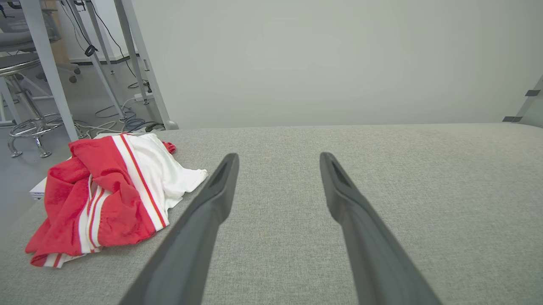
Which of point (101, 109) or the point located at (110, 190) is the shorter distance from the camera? the point located at (110, 190)
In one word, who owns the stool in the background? Unknown
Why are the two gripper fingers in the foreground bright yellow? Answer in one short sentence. The gripper fingers are actually dark grey, not yellow.
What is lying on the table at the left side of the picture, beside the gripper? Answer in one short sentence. It is a crumpled red and white cloth.
